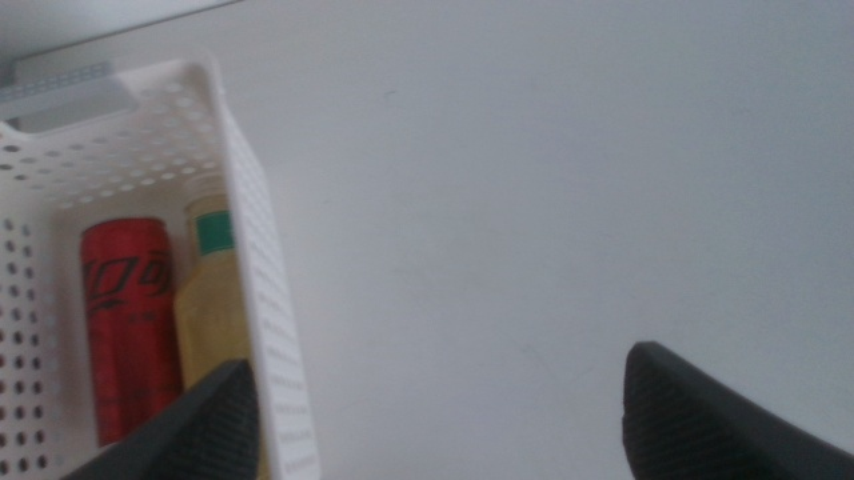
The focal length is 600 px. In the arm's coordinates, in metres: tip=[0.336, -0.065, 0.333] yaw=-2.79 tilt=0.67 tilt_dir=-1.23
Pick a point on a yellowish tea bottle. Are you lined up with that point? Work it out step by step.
Yellowish tea bottle: at (214, 307)
Going straight down, the gripper lands at: (437, 420)
Error right in the picture: about -0.133 m
Error up in the picture: about 0.068 m
Picture right, in the arm's axes = (cos(yaw), sin(yaw)) = (cos(-2.79), sin(-2.79)) = (-0.939, -0.344)
Picture up, in the arm's axes = (-sin(yaw), cos(yaw)) = (0.344, -0.939)
Move = error right * picture right + error up * picture up = -0.133 * (-0.939, -0.344) + 0.068 * (0.344, -0.939) = (0.148, -0.018) m
Target = tip + move = (0.336, -0.065) + (0.148, -0.018) = (0.484, -0.083) m
Length of the move = sqrt(0.148^2 + (-0.018)^2) = 0.149 m
Lined up (within 0.02 m)? 0.149 >= 0.02, so no
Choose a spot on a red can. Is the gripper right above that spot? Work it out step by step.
Red can: at (130, 327)
Going straight down, the gripper lands at: (437, 420)
Error right in the picture: about -0.182 m
Error up in the picture: about 0.057 m
Picture right, in the arm's axes = (cos(yaw), sin(yaw)) = (cos(-2.79), sin(-2.79)) = (-0.939, -0.344)
Picture up, in the arm's axes = (-sin(yaw), cos(yaw)) = (0.344, -0.939)
Move = error right * picture right + error up * picture up = -0.182 * (-0.939, -0.344) + 0.057 * (0.344, -0.939) = (0.191, 0.009) m
Target = tip + move = (0.336, -0.065) + (0.191, 0.009) = (0.527, -0.056) m
Length of the move = sqrt(0.191^2 + 0.009^2) = 0.191 m
Lined up (within 0.02 m)? 0.191 >= 0.02, so no
